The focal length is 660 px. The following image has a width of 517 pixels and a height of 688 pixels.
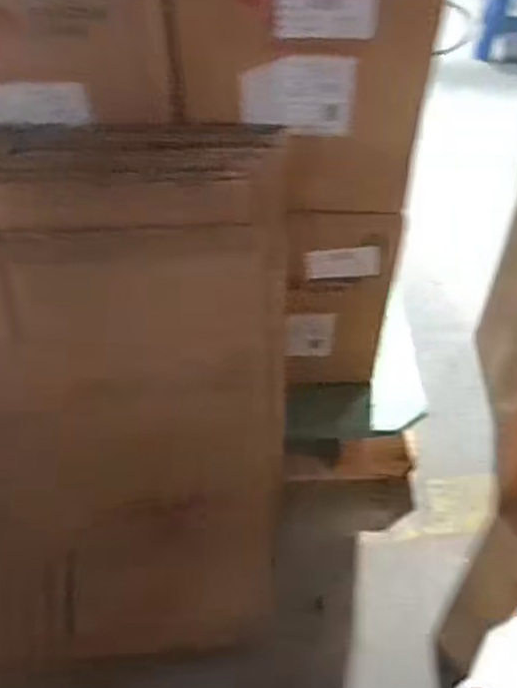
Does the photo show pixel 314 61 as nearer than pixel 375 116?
Yes

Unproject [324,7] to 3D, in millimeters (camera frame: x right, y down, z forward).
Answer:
(54, -278, 524)

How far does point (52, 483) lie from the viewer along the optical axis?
0.809 meters

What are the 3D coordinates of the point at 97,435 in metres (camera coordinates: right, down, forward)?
(-0.184, 0.105, 0.790)

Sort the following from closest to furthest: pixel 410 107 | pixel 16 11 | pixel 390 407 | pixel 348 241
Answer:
pixel 16 11
pixel 410 107
pixel 348 241
pixel 390 407

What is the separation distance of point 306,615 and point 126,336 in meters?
0.399

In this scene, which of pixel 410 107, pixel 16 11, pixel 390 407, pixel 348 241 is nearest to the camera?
pixel 16 11

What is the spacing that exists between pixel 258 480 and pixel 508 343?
0.441 metres

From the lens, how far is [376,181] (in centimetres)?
71.7

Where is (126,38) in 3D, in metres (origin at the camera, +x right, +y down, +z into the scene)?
(-0.112, -0.260, 0.557)

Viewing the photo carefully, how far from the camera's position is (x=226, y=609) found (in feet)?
2.650

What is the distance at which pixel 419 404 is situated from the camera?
0.892 metres

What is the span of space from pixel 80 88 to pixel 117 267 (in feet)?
0.559

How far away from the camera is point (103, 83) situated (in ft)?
1.908

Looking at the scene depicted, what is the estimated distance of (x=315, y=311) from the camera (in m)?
0.821

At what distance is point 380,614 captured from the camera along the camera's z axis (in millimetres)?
816

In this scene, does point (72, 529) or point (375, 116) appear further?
point (72, 529)

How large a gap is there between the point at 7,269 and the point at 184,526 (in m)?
0.375

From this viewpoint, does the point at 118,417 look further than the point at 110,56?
Yes

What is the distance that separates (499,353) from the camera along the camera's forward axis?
99.4 cm

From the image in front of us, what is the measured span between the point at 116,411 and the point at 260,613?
291 mm

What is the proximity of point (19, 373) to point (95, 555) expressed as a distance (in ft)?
0.803

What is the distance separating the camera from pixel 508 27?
187.8 centimetres
